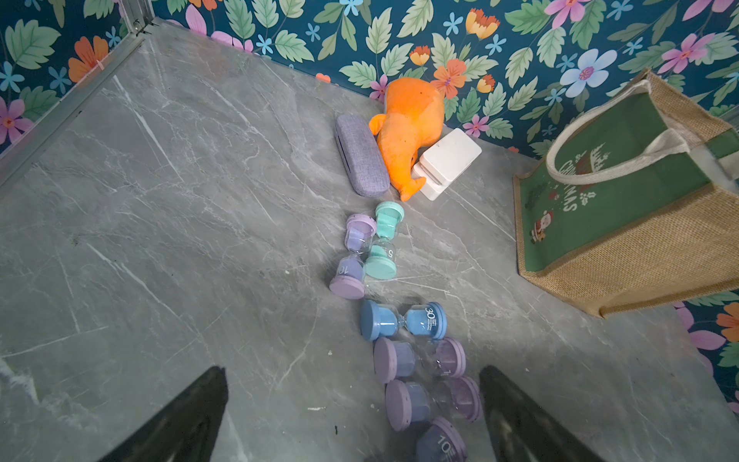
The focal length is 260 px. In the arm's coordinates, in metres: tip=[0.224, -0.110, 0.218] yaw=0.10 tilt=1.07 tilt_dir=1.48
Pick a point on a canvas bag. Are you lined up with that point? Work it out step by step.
Canvas bag: at (624, 208)
Going straight down, the gripper lands at: (290, 398)
Offset right in the picture ~ 0.374 m
Offset up in the picture ~ 0.191 m
Picture right, in the arm's axes = (cos(yaw), sin(yaw)) = (cos(0.10), sin(0.10)) = (0.995, 0.100)
Picture up, in the arm's axes = (-sin(yaw), cos(yaw)) = (-0.100, 0.995)
Move = offset right * picture right + offset up * picture up = 0.374 * (0.995, 0.100) + 0.191 * (-0.100, 0.995) = (0.353, 0.227) m
Goal = tip + move = (0.224, -0.110) + (0.353, 0.227) = (0.577, 0.117) m
Length of the move = sqrt(0.353**2 + 0.227**2) = 0.420 m
Lined up (within 0.02 m)? 0.420 >= 0.02, so no
